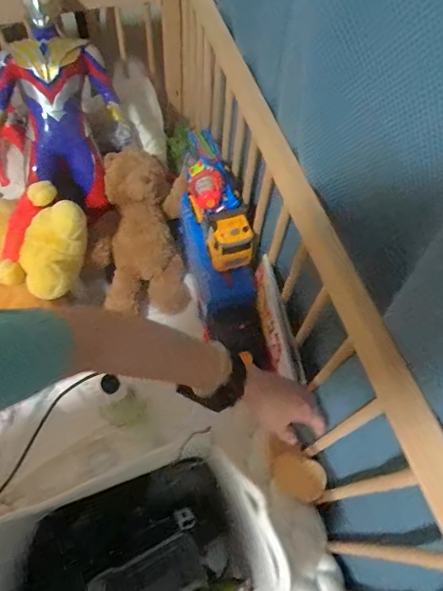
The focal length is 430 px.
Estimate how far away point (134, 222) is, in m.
0.908
